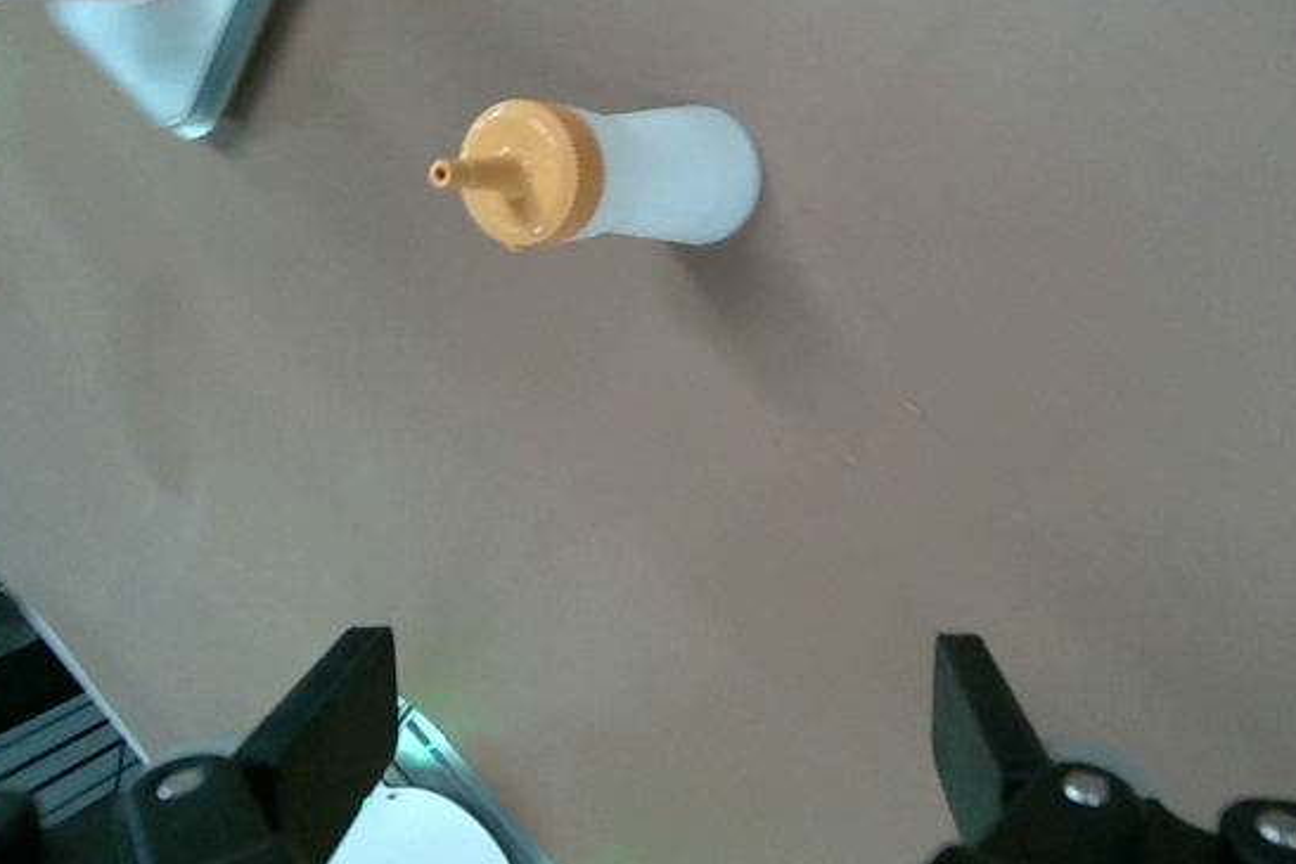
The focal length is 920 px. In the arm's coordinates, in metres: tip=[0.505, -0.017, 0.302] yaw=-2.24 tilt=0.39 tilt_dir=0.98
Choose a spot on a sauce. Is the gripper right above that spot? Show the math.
Sauce: at (602, 176)
Spot straight below the gripper: (943, 356)
Offset right in the image ≈ -0.105 m
Offset up in the image ≈ 0.086 m
Image right, in the arm's axes = (cos(yaw), sin(yaw)) = (cos(-2.24), sin(-2.24)) = (-0.620, -0.784)
Image up, in the arm's axes = (-sin(yaw), cos(yaw)) = (0.784, -0.620)
Move = offset right × image right + offset up × image up = -0.105 × (-0.620, -0.784) + 0.086 × (0.784, -0.620) = (0.133, 0.029) m
Goal = tip + move = (0.505, -0.017) + (0.133, 0.029) = (0.638, 0.012) m
Distance to move = √(0.133² + 0.029²) = 0.136 m
Lined up (within 0.02 m)? 0.136 ≥ 0.02, so no
